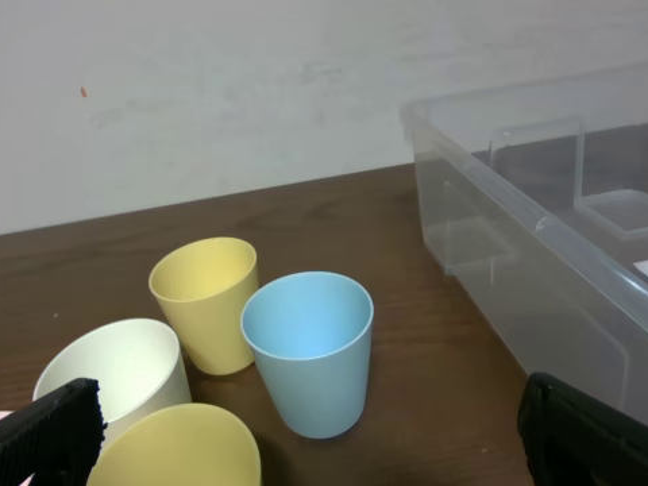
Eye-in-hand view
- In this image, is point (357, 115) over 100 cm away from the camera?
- no
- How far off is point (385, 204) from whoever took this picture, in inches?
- 20.7 in
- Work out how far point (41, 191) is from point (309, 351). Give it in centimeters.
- 45.6 cm
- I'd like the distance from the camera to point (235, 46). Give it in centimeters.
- 49.9 cm
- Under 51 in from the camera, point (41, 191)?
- yes
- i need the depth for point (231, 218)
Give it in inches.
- 21.1 in
